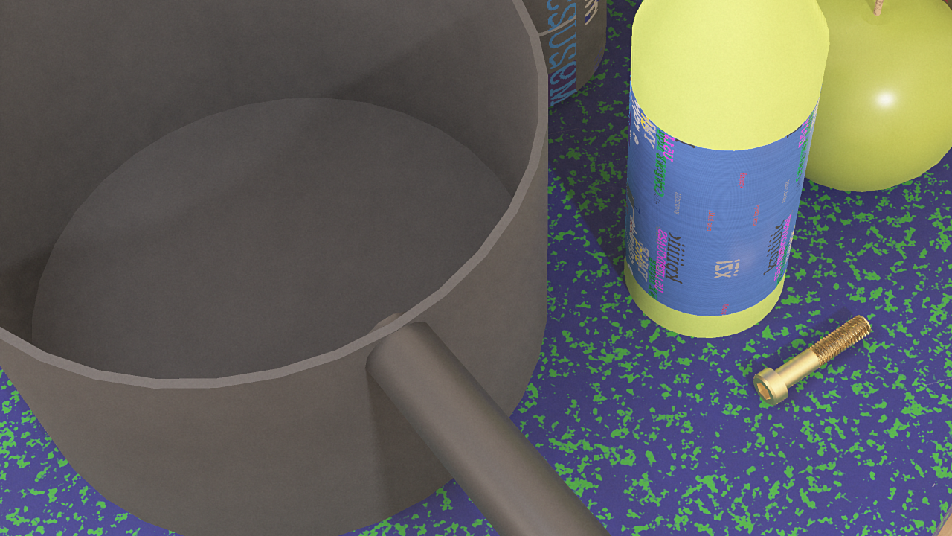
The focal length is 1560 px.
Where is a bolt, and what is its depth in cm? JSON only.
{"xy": [808, 360], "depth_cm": 53.9}
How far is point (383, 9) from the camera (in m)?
0.572
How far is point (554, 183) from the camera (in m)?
0.600
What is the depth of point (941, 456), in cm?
52.7
